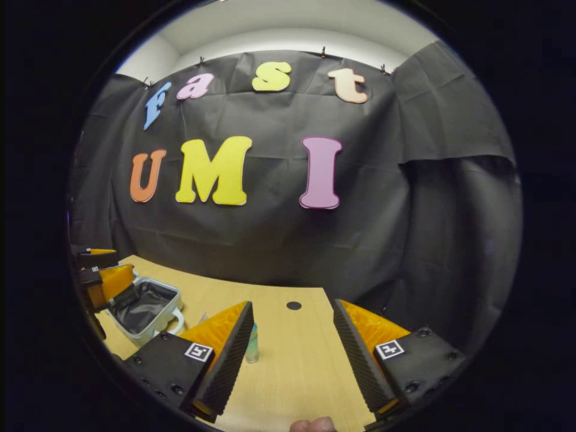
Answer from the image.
Seen from the camera, the point at (272, 299) lies at a depth of 0.611 m.
From the point at (211, 333) to the point at (257, 261) it is 0.656 m.
Judging by eye, the point at (302, 296) is 0.647 m from the camera.
The segment joining the point at (272, 299) and the point at (311, 299) has a length of 0.143 m.
